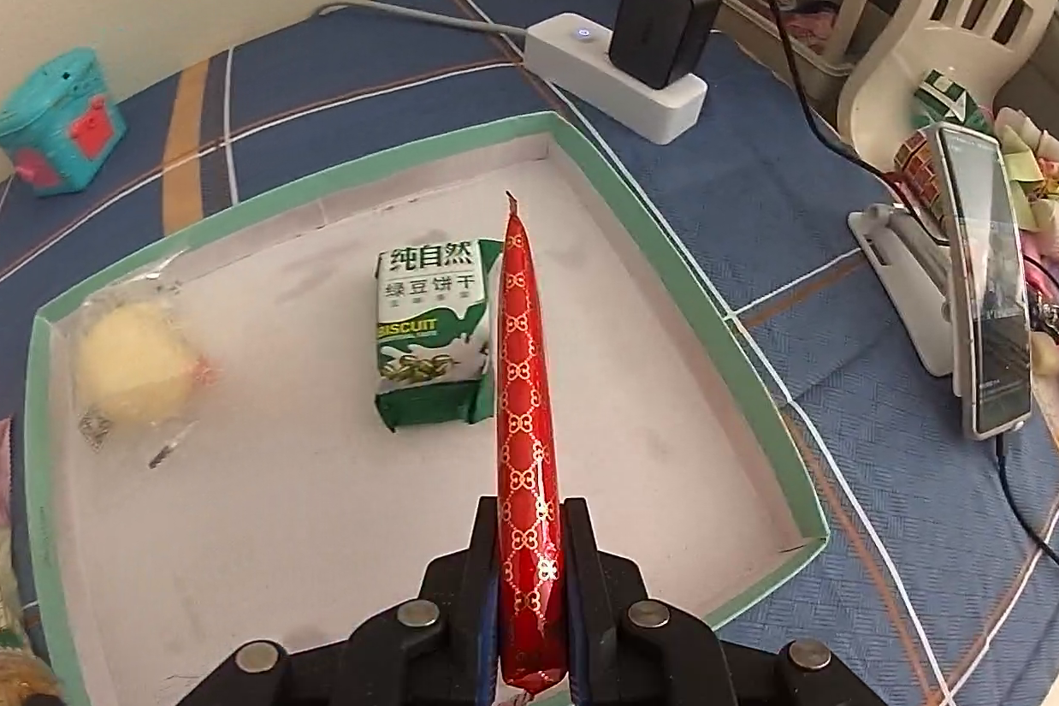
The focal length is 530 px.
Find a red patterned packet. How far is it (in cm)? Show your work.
Location: (527, 446)
Opposite edges: (497, 445), (554, 444)
Apparent span = sqrt((554 - 497)**2 + (445 - 444)**2) = 57 px
Physical span ~ 1.1 cm
Distance = focal length * physical span / apparent span = 530 * 1.1 / 57 = 10.2 cm
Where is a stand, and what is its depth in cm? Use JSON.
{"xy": [911, 294], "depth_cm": 23.7}
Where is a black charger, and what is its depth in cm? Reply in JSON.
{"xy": [626, 61], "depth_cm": 25.4}
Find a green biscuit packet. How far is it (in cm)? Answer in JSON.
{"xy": [429, 335], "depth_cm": 18.1}
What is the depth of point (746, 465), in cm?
19.1
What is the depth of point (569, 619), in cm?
8.3
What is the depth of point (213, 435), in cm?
18.8
